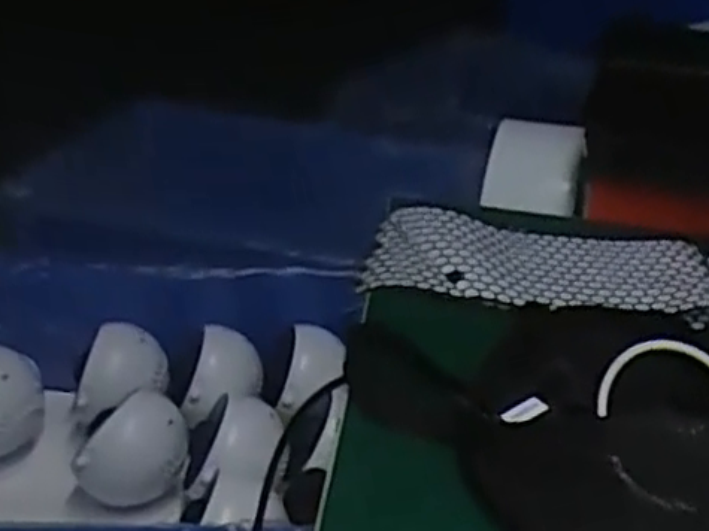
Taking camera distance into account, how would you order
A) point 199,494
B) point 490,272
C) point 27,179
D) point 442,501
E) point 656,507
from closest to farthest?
point 656,507 < point 442,501 < point 490,272 < point 199,494 < point 27,179

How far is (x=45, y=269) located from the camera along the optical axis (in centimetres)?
99.7

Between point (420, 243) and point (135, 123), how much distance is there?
49.5cm

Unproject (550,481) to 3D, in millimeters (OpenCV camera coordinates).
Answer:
(92, 102, 450)

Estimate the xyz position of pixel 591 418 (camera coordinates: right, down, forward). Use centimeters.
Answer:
(11.2, 7.2, 45.0)

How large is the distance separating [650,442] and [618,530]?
4.3cm

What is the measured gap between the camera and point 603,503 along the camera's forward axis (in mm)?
436

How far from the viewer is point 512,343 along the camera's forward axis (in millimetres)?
523

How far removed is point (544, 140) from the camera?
86.1 cm

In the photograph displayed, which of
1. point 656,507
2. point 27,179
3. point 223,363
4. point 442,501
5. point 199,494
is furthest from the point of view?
point 27,179

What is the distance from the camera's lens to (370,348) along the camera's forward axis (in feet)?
1.90

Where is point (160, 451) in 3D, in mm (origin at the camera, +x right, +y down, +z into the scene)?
(-181, 173, 887)

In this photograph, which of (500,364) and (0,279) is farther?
(0,279)

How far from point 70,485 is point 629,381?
0.67 m

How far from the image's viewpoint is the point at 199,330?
1030 mm

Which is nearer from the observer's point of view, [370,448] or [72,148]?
[370,448]

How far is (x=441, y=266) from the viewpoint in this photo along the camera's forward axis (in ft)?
2.20

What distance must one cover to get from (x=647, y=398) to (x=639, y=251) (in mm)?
280

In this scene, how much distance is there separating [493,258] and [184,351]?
459 millimetres

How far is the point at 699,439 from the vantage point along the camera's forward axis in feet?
1.43

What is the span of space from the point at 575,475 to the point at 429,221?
29.2cm

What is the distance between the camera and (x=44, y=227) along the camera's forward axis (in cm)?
116.8

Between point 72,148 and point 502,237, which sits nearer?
point 502,237
